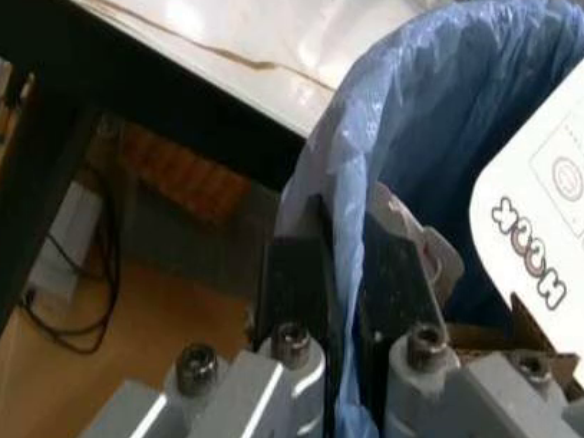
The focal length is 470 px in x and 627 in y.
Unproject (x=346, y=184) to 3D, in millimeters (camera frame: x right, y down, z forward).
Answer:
(14, -7, 124)

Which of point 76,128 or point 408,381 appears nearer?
point 408,381

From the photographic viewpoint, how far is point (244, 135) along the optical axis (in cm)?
29.5

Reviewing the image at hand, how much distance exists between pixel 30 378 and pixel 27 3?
31.49 inches

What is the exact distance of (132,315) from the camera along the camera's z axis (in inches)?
42.24

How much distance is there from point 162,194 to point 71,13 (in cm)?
95.2

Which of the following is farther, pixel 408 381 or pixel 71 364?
pixel 71 364

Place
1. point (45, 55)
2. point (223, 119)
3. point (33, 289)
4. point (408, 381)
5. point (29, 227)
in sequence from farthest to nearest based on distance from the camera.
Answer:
point (33, 289), point (29, 227), point (223, 119), point (45, 55), point (408, 381)

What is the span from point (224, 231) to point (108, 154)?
348 millimetres

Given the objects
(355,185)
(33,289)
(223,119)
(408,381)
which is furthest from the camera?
(33,289)

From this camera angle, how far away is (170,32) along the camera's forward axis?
26.6 centimetres

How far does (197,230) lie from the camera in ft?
3.986

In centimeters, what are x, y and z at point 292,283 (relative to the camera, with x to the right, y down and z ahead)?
(0.0, 1.1, 10.6)

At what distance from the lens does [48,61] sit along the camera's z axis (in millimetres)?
248

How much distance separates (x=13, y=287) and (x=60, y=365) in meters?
0.631

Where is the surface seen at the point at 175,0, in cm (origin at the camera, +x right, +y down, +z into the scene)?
(-7.1, -10.0, 28.7)

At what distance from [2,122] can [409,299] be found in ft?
3.999

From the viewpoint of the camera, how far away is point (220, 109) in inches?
11.08

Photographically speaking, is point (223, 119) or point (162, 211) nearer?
point (223, 119)

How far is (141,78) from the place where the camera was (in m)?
0.263

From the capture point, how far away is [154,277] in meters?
1.164

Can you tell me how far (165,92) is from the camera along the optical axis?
10.62 inches

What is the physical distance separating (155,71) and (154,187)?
3.012ft
